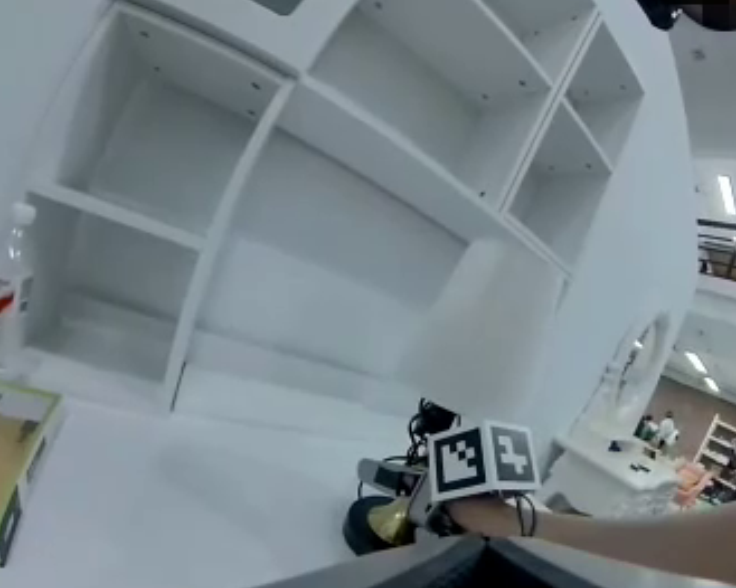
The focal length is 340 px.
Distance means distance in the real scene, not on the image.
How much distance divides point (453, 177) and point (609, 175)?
0.506 metres

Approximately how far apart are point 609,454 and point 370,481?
1533 mm

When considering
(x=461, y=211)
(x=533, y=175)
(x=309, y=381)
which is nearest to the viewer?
(x=461, y=211)

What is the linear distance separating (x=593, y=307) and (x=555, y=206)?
55.7 cm

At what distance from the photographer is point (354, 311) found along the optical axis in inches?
32.80

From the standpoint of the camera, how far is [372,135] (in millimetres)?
558

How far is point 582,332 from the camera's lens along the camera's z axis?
3.777 ft

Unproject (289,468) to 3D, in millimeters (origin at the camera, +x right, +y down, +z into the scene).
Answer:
(-128, 249, 472)

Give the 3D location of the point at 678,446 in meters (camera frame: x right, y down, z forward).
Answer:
(4.986, 2.354, 3.559)

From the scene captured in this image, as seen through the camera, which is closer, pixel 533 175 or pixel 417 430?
pixel 417 430

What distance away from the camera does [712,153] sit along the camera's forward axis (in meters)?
3.130

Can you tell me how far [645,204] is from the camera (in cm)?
118.4

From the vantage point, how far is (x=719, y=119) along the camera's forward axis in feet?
9.455

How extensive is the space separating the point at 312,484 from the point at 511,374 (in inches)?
13.12

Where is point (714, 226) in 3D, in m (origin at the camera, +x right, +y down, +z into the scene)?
(4.328, -1.188, 2.970)

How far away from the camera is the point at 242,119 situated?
2.205ft

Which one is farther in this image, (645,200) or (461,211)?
(645,200)

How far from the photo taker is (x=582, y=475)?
1.111 meters

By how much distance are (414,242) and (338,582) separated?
0.829m

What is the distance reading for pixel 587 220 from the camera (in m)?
0.760

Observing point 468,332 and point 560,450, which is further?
point 560,450

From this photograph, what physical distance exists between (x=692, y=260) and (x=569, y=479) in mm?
1717

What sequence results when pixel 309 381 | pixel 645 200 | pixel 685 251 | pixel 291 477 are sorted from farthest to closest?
pixel 685 251
pixel 645 200
pixel 309 381
pixel 291 477
